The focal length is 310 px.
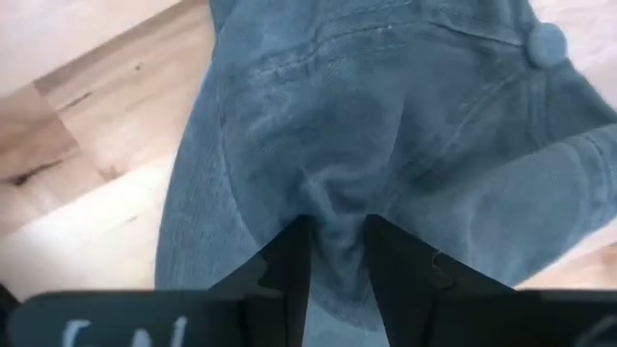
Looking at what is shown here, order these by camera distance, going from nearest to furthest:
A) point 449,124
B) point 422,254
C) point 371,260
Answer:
point 422,254 → point 371,260 → point 449,124

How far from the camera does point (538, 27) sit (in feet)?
0.364

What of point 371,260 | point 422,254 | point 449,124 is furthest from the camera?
point 449,124

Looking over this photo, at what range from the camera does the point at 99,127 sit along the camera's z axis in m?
0.126

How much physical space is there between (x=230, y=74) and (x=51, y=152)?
0.086 m

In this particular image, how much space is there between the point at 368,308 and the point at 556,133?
96 millimetres

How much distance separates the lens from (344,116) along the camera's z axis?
4.40 inches

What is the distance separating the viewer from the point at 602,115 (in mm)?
115

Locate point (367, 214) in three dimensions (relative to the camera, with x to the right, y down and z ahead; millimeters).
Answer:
(20, 13, 111)

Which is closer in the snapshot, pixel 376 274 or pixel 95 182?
pixel 376 274

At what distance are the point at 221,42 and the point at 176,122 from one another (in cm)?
3.9

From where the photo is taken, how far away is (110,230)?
140 mm

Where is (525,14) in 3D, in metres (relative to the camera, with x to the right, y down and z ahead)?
(0.077, -0.058, 0.111)

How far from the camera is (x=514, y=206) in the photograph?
0.111m

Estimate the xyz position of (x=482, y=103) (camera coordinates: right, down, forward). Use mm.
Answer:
(64, -27, 116)

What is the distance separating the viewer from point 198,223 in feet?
0.395

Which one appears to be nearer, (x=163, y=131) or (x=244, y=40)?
(x=244, y=40)

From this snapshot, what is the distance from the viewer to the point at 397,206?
0.371ft

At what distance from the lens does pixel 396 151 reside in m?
0.115

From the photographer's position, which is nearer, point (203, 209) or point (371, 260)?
point (371, 260)

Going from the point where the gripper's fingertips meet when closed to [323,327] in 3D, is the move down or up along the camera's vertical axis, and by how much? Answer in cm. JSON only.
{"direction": "down", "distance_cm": 3.9}

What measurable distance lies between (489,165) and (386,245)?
0.061 meters

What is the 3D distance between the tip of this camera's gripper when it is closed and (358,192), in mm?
15

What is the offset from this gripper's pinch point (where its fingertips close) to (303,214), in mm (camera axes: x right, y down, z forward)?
(-13, -6, 3)

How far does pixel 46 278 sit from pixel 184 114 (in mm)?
106

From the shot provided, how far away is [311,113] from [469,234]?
0.070m

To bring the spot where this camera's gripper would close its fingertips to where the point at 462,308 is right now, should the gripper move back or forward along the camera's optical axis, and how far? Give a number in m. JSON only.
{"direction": "back", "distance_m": 0.060}
